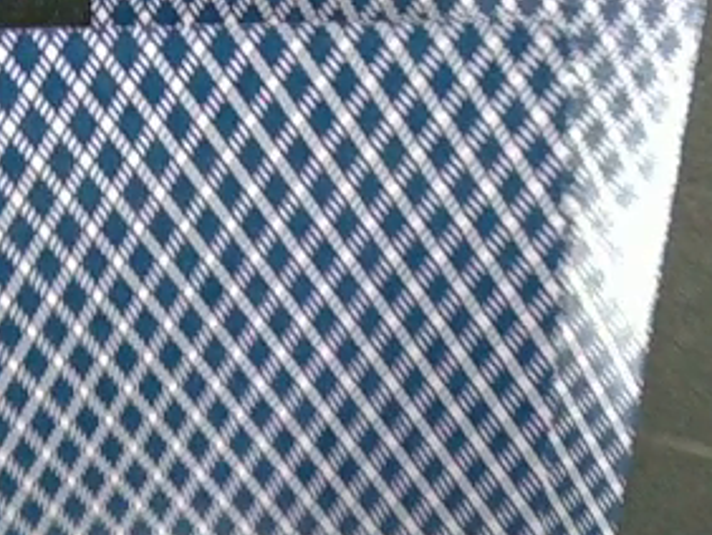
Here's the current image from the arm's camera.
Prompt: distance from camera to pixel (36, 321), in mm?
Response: Estimated at 108 mm.

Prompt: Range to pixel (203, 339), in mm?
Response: 110 mm or so.

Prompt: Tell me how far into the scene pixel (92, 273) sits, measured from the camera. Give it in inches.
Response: I'd estimate 4.2 in.

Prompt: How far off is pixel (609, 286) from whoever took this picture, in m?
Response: I'd estimate 0.113 m.

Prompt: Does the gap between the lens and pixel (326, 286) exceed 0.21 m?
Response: Nope.

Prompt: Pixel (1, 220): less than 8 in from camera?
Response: Yep.

